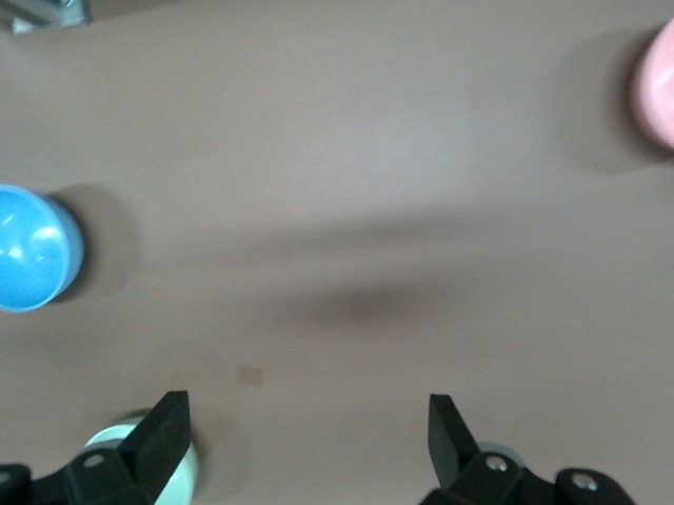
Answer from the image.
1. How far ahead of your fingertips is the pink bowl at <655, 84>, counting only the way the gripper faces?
22.9 cm
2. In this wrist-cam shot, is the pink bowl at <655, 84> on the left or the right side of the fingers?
right
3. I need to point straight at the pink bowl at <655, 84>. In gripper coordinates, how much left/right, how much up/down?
30.3 cm to the right / 19.0 cm up
